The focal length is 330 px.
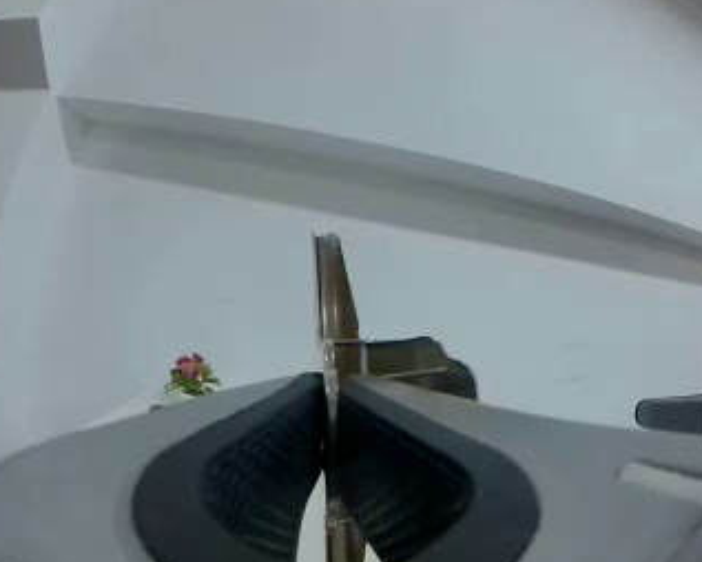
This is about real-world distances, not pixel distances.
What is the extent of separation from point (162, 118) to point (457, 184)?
0.86 meters

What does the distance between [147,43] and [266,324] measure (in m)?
0.85

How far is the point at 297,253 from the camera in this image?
2.873ft

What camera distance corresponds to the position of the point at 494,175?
83.4 centimetres

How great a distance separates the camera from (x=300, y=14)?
2.429ft

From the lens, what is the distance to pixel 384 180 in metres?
0.92

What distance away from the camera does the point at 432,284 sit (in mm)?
928

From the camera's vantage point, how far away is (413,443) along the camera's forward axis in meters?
0.08

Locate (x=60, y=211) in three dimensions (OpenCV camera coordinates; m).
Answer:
(-0.858, -0.172, 0.771)

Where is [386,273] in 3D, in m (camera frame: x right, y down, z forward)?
(0.096, -0.020, 0.909)

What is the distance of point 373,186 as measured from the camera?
36.10 inches

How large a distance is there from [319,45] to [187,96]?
0.38 meters

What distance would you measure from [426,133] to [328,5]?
492 millimetres

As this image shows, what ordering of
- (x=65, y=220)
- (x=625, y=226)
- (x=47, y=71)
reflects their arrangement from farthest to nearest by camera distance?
(x=625, y=226) → (x=65, y=220) → (x=47, y=71)

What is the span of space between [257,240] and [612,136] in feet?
3.79

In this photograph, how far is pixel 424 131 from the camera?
0.77 metres

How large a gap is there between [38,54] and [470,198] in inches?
51.32

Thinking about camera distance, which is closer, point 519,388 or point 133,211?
point 133,211

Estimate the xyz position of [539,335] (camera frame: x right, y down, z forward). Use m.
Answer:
(0.570, 0.179, 0.972)

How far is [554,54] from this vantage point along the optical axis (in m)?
0.86

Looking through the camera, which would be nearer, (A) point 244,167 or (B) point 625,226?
(A) point 244,167

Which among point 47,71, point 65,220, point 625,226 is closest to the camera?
point 47,71

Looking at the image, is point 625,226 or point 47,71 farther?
point 625,226
